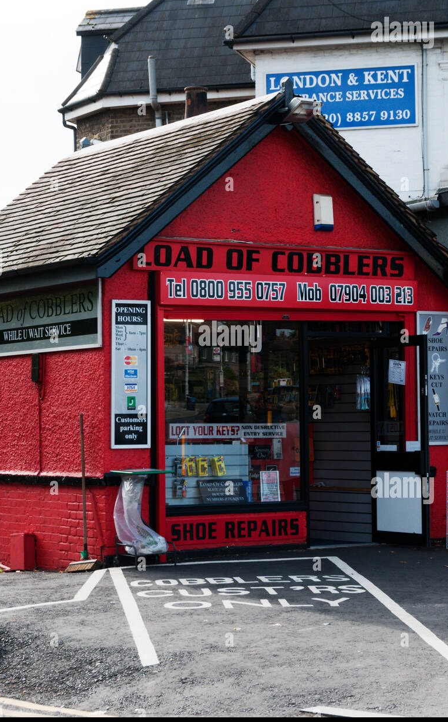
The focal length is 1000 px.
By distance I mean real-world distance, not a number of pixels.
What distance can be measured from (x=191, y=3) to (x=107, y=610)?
69.2 ft

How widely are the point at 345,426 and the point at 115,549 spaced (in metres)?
4.39

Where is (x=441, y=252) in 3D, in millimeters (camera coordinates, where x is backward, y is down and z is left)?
(-12697, -1383, -2780)

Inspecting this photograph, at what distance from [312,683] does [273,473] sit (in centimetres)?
583

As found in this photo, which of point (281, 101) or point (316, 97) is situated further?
point (316, 97)

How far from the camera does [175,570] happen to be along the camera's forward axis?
10.3m

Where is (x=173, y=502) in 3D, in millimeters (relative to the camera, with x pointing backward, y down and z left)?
(-11210, 1594, 572)

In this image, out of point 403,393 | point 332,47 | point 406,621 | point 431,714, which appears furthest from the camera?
point 332,47

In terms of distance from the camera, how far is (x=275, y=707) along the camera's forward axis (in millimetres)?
5618

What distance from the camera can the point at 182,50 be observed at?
80.1 ft

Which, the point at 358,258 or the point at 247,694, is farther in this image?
the point at 358,258

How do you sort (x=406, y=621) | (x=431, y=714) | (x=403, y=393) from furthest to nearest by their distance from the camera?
(x=403, y=393) > (x=406, y=621) > (x=431, y=714)

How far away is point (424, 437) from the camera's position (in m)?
12.1

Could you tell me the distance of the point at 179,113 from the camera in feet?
76.9

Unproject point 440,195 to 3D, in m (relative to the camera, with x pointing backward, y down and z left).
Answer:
(-13.21, -2.20, -2.87)

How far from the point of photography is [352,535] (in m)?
13.5

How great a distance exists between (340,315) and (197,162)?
2652 millimetres

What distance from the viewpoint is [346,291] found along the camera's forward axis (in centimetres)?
1224

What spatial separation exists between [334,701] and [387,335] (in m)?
7.48

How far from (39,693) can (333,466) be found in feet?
27.0

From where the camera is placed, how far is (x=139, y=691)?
6021 millimetres

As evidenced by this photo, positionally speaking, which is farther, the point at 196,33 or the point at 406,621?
the point at 196,33

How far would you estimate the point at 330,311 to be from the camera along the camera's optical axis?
1223cm
